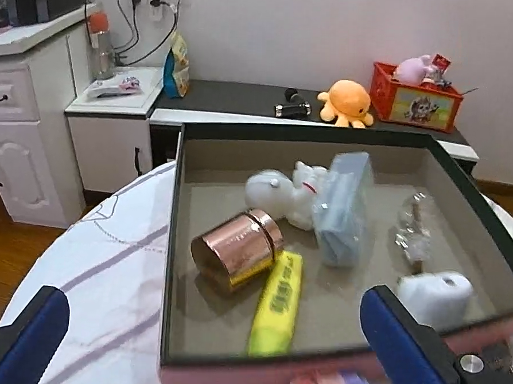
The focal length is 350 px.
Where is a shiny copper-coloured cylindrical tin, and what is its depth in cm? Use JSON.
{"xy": [237, 249], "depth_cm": 23.1}
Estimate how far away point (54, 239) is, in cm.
120.8
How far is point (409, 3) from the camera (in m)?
1.056
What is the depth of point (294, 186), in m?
0.285
